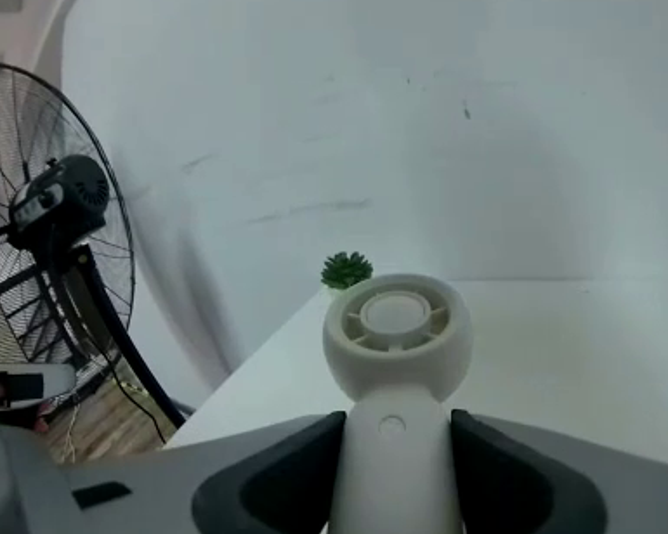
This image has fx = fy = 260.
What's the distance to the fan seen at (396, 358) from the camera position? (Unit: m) Around 0.101 m.
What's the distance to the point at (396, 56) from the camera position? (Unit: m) Around 0.307 m.
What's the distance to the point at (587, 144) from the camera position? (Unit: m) Around 0.224 m.
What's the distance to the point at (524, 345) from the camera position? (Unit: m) Around 0.212 m.
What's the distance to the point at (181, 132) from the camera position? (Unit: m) Around 0.537 m.
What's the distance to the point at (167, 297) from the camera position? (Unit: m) Around 0.804 m.
